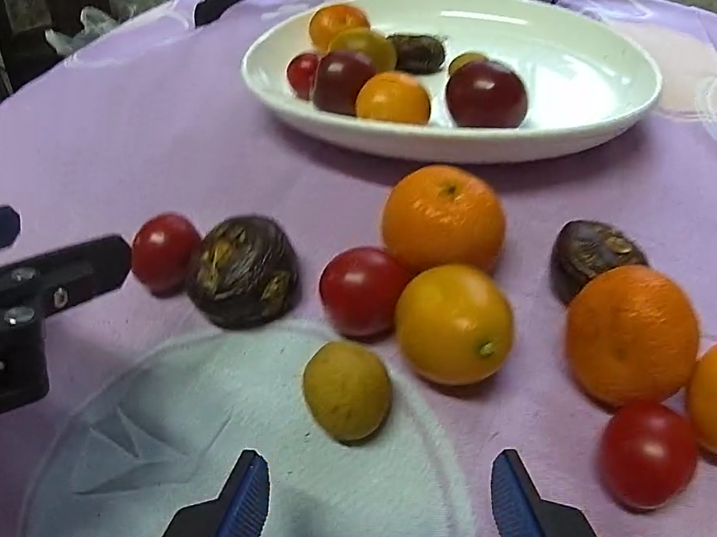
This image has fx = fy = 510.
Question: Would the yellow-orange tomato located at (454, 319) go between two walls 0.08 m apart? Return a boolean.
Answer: true

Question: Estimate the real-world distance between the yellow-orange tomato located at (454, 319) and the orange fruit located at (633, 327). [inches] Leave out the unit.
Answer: 2.1

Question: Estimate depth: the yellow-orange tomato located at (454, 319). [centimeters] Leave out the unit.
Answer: 14.4

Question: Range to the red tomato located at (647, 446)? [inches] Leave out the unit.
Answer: 4.8

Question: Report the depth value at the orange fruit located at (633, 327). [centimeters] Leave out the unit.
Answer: 13.3

